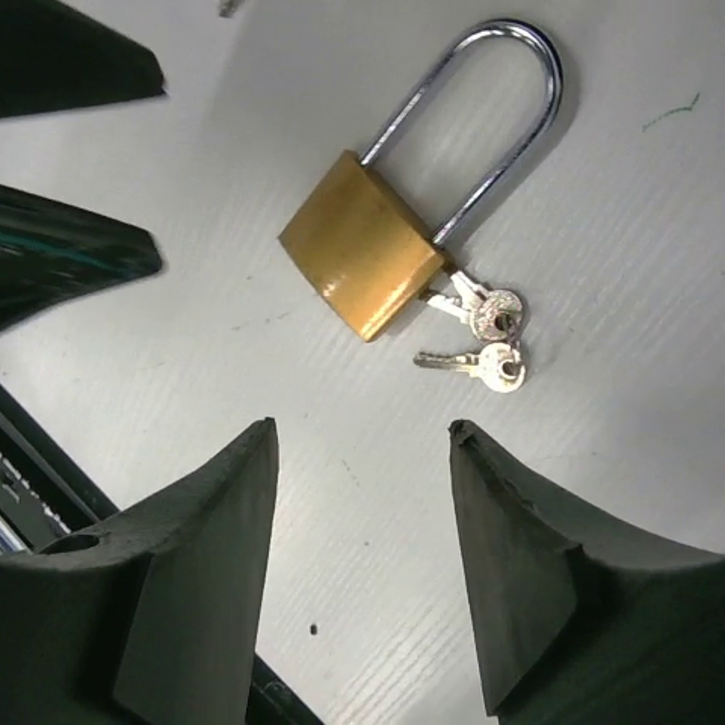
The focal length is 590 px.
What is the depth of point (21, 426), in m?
0.376
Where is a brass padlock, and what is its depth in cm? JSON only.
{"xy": [357, 240], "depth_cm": 21.5}
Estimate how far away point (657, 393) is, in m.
0.194
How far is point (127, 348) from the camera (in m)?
0.308
